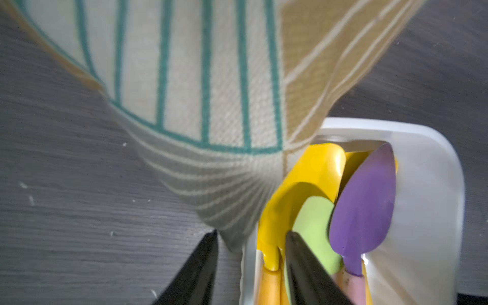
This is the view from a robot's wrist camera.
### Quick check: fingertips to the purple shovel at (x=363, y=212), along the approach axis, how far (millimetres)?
About 46 mm.

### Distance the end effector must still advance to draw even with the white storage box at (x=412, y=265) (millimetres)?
About 29 mm.

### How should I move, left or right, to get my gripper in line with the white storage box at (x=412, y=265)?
Right.

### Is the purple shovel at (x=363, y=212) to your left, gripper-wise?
No.

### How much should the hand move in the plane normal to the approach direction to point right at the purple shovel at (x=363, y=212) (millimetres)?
Right by 101 mm, down by 25 mm.

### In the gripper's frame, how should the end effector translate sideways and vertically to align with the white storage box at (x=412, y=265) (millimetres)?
Right by 147 mm, down by 68 mm.

